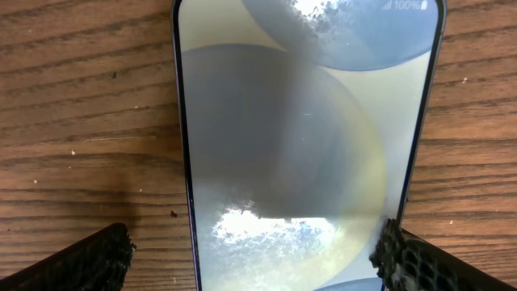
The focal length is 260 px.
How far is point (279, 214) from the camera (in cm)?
9.3
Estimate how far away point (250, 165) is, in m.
0.087
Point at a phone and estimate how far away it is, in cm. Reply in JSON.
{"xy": [304, 72], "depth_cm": 7.6}
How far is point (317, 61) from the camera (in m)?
0.075
